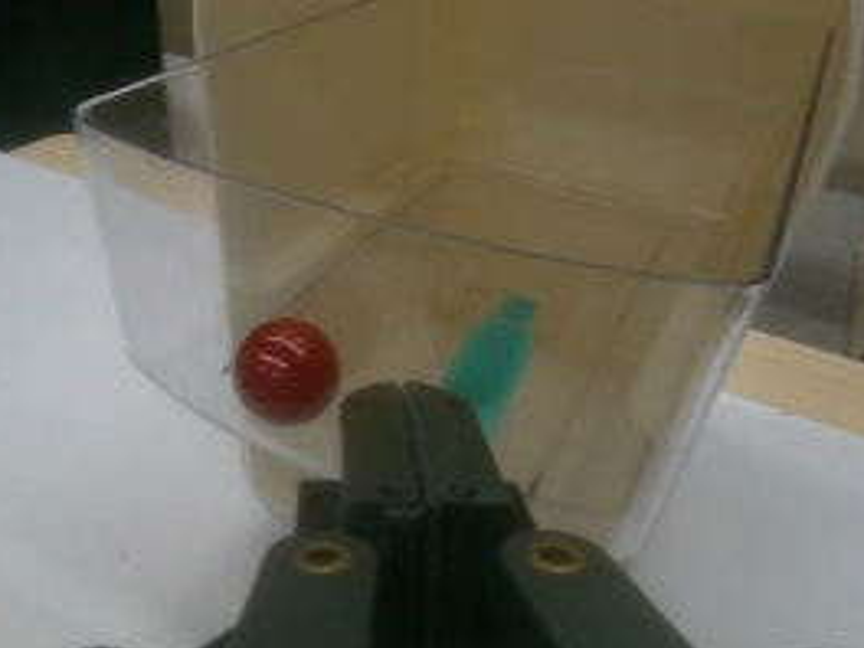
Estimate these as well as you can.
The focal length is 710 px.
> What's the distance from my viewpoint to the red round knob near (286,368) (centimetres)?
9.0 cm.
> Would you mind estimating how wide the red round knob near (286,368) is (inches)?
0.5 in.
